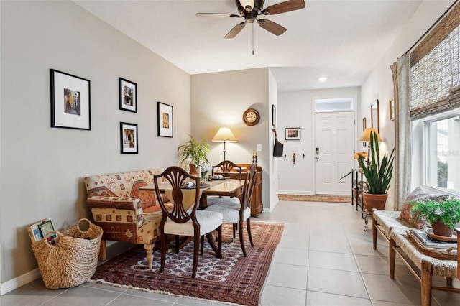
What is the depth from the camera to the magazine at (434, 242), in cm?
179.7
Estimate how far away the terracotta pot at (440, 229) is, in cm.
182.2
